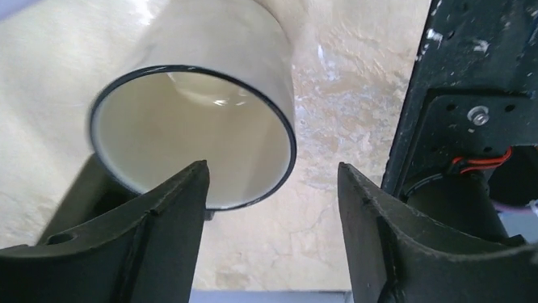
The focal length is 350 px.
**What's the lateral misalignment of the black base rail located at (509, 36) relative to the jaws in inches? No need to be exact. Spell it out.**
five inches right

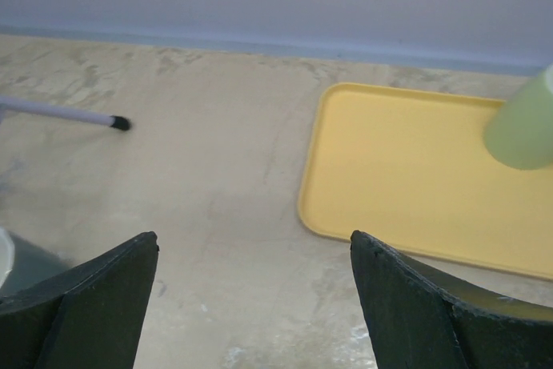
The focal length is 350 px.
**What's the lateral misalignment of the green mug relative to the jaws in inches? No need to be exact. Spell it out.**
eleven inches right

